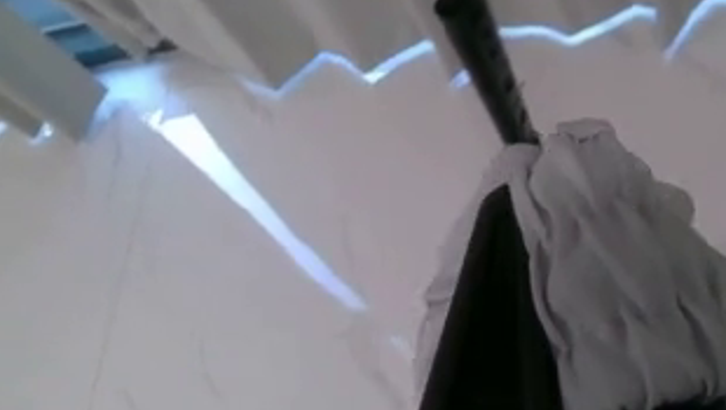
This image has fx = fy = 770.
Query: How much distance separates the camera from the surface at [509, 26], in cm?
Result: It's roughly 147.0cm from the lens.
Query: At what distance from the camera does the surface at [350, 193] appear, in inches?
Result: Estimated at 58.9in.
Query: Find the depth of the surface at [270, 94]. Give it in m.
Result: 1.704m.
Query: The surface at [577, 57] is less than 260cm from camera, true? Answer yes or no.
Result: Yes
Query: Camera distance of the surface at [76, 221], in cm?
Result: Roughly 175.8cm from the viewpoint.
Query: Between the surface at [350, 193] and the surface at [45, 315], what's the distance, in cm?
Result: ~68.9cm
